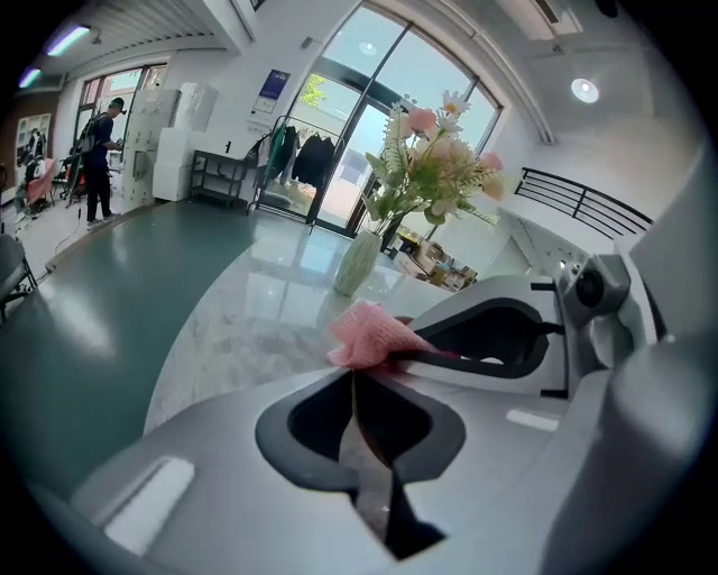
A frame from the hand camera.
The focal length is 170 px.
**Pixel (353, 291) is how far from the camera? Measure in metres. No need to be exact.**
0.3m

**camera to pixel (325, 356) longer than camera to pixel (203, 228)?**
no

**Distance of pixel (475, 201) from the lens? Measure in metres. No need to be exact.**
3.0m

